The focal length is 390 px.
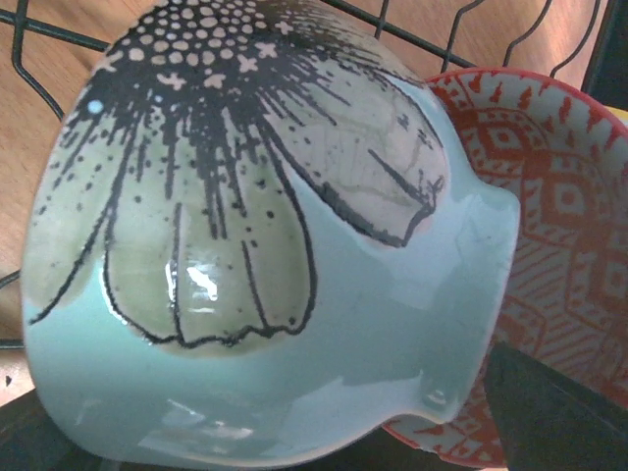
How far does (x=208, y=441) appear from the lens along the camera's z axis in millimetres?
64

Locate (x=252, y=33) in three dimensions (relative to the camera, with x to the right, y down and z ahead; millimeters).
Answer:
(-10, -34, 66)

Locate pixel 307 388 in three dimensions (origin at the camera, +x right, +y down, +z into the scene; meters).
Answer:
(-0.001, 0.026, 0.065)

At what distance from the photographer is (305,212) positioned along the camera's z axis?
0.062m

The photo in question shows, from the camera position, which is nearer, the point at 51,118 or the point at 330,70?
the point at 330,70

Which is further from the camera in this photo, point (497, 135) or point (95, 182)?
point (497, 135)

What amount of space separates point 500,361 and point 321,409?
45mm

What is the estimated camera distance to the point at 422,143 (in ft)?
0.241

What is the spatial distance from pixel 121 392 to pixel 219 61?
56 millimetres

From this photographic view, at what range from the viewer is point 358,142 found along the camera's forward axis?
0.066 m

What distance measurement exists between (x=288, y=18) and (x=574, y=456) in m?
0.091

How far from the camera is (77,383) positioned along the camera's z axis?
61 millimetres

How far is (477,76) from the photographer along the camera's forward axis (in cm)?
11.3

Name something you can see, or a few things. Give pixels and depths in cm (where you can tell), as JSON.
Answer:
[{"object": "mint green bowl", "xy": [255, 294], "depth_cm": 6.0}, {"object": "red patterned bowl", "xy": [559, 226]}]

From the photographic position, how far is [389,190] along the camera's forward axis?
2.68 inches

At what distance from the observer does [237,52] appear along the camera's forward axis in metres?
0.064
